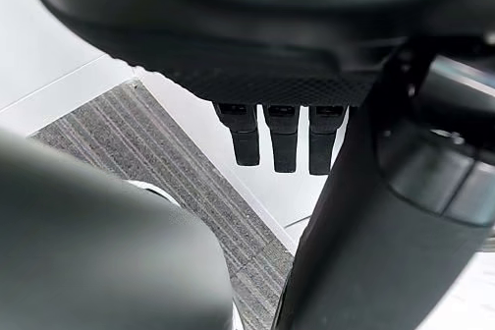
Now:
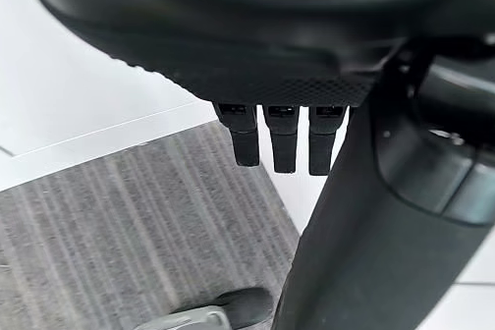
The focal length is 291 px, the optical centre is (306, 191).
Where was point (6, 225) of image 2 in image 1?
out of view
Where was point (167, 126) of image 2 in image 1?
[51, 107]
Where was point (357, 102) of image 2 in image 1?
on the gripper
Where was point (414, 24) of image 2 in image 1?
on the gripper
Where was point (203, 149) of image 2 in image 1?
[106, 125]
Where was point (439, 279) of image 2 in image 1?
on the gripper
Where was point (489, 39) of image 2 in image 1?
on the gripper
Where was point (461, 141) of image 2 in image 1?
on the gripper
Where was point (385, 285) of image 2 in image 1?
on the gripper
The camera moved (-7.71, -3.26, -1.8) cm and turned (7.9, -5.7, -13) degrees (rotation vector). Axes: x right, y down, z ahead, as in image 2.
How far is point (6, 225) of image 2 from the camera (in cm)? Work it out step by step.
Same point in image 1: out of view, so can't triangulate
Depth by eye ~ 53.5 cm
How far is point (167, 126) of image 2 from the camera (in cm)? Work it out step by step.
Same point in image 1: (51, 107)
Lens distortion: small
Corrected for the turn = (51, 107) rotated by (-7.9, 5.7, 13) degrees = (124, 108)
Disparity in x = 124 - 167 = -43 px
Pixels from centre = 124 - 306 = -182 px
Depth = (focal length * move right - pixels from centre * move ahead) / disparity = (291 * (-7.71) - (-182) * (-1.8)) / (-43) = (-2243.61 - 327.6) / (-43) = -2571.21 / (-43) = 59.8 cm
